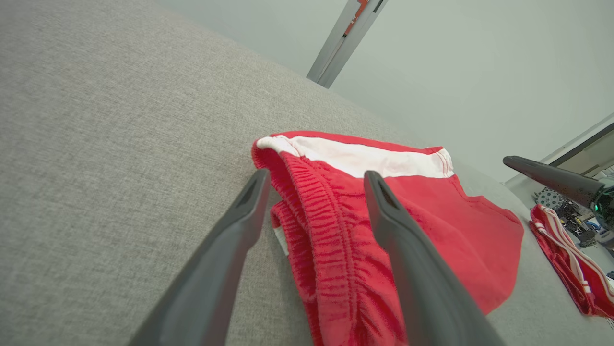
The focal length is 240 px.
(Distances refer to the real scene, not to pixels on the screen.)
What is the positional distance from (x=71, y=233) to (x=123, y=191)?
30 mm

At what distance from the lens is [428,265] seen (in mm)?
62

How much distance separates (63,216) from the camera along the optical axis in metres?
0.105

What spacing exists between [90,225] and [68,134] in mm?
61

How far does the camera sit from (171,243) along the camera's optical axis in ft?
0.398

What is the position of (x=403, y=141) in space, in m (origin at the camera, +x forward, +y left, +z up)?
(0.365, -0.147, 0.037)

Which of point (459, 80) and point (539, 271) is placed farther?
point (459, 80)

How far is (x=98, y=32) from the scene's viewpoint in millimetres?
192

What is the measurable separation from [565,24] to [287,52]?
740mm

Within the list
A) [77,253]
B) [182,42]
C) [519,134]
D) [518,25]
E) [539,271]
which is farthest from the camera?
[519,134]

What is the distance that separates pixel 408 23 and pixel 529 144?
738 mm

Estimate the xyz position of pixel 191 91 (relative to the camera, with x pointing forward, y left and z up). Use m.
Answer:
(0.199, 0.101, 0.063)

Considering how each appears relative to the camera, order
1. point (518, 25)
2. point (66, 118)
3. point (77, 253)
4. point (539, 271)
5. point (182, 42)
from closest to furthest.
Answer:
point (77, 253)
point (66, 118)
point (182, 42)
point (539, 271)
point (518, 25)

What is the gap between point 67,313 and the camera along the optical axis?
8.8 centimetres

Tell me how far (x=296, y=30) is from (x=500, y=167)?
0.983 meters

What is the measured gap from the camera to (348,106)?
13.91 inches

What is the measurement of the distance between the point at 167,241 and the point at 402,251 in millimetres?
116

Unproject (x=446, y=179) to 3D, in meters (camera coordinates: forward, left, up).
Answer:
(0.321, -0.189, -0.020)

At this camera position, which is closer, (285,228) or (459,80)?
(285,228)

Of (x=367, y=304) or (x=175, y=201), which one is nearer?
(x=367, y=304)

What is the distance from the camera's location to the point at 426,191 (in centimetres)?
26.5

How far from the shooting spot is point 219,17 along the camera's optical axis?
1.849 ft

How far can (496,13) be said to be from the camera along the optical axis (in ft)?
1.838
